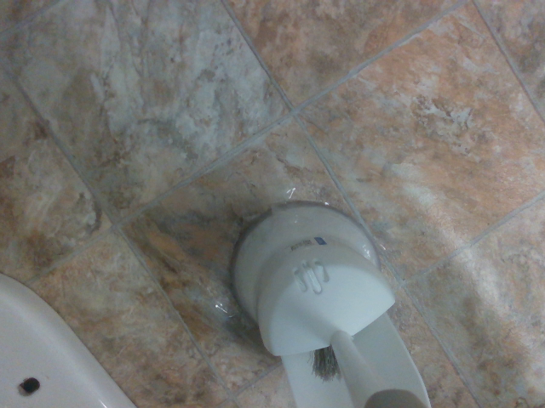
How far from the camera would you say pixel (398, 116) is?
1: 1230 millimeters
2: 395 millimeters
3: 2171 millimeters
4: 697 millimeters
2: 395 millimeters
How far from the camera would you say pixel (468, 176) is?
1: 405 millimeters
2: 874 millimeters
1: 405 millimeters
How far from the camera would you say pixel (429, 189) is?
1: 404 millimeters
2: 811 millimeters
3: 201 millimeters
1: 404 millimeters
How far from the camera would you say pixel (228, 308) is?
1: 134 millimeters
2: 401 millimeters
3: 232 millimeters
2: 401 millimeters
